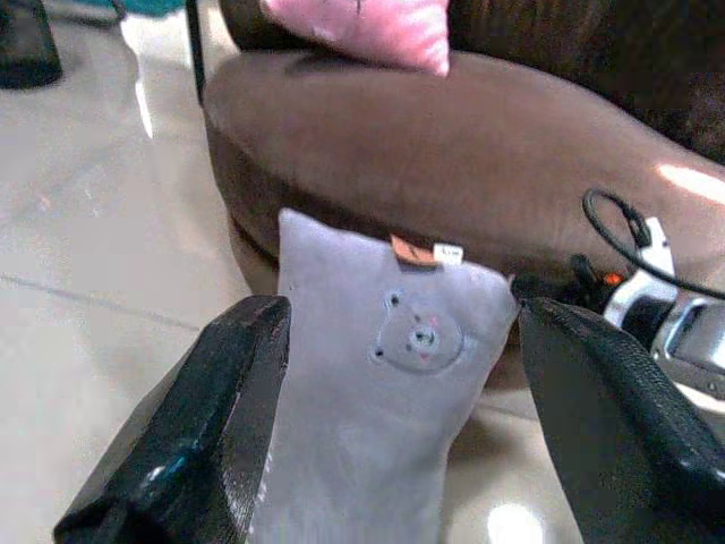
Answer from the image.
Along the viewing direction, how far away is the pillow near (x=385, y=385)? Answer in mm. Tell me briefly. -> Maybe 450 millimeters.
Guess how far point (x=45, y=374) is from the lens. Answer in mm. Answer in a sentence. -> It's roughly 700 millimeters from the lens.
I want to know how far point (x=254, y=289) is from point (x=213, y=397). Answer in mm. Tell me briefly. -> Roughly 769 millimeters in a straight line.
